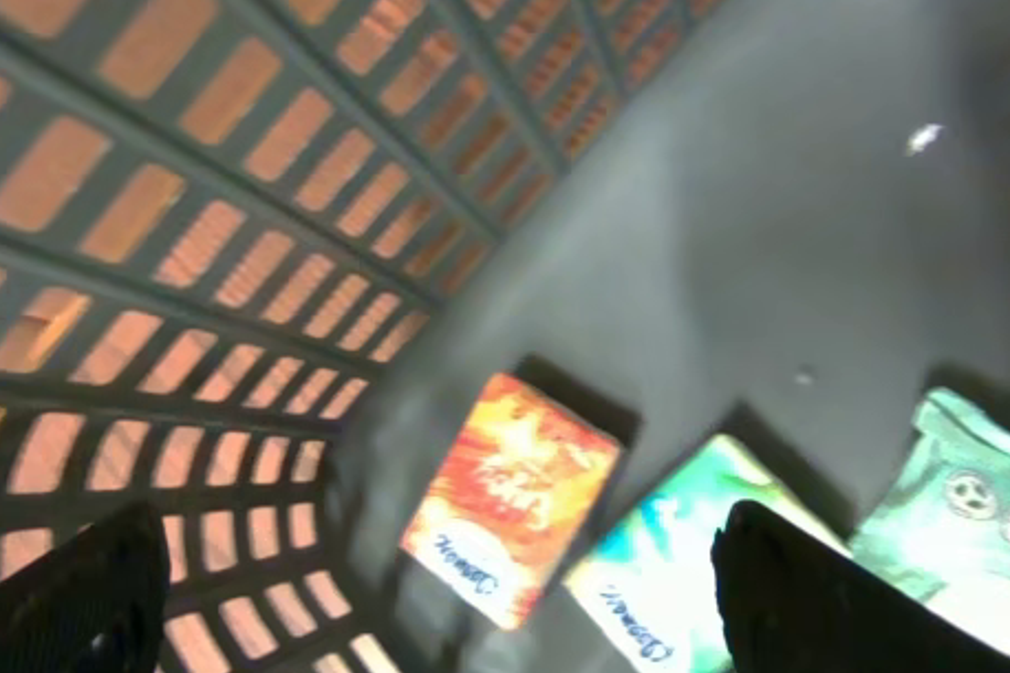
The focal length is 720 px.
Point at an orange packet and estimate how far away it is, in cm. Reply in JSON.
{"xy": [530, 462], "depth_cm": 24.8}
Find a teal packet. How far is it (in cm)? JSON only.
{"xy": [995, 535], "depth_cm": 19.5}
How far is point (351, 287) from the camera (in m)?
0.242
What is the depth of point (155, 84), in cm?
14.6
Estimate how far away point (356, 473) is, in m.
0.300
